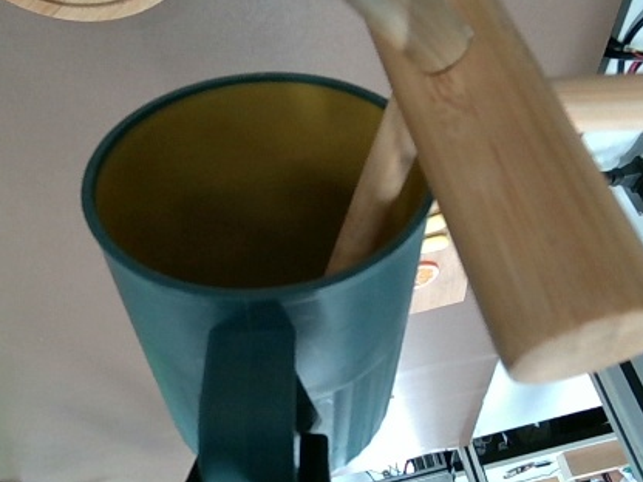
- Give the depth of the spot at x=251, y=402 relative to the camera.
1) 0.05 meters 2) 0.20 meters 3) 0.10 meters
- 3) 0.10 meters
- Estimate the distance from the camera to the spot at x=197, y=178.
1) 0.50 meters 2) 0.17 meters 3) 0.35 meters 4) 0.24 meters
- 2) 0.17 meters
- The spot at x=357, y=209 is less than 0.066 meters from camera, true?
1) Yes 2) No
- 2) No
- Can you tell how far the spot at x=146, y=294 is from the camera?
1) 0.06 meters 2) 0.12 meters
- 2) 0.12 meters
